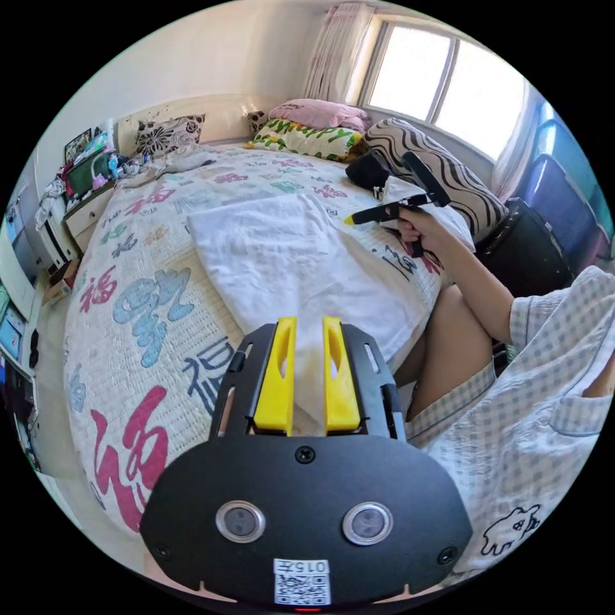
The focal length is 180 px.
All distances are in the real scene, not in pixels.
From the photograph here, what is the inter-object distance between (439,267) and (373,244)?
0.728 ft

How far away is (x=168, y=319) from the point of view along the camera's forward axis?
226 mm

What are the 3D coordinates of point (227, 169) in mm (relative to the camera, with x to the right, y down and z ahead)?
(-393, -687, 639)

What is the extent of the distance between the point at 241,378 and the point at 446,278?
0.560 metres

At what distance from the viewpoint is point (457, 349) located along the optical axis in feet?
1.067

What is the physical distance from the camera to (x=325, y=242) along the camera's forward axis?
35.8cm

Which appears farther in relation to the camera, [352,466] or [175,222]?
[175,222]

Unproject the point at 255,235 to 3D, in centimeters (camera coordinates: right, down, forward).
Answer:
(-10.3, -14.9, 31.6)

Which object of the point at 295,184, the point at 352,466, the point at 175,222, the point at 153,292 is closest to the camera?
the point at 352,466

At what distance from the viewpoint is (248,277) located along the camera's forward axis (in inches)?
10.79

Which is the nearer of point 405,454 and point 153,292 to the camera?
point 405,454

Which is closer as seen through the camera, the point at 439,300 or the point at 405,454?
the point at 405,454

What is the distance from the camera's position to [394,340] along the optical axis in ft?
0.869

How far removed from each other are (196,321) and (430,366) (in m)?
0.491

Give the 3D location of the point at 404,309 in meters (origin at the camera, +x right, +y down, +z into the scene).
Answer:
(0.170, -0.007, 0.299)

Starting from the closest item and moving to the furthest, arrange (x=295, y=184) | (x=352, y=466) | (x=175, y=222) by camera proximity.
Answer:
(x=352, y=466) < (x=175, y=222) < (x=295, y=184)

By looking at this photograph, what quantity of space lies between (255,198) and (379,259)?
15.13 inches

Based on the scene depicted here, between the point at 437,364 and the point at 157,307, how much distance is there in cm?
57.7

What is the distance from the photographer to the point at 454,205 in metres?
0.638

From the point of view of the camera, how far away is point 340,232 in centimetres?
39.8

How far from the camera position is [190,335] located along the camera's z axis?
0.219 meters

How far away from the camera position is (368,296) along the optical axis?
29.5 centimetres

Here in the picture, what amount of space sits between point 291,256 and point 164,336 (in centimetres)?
24.7
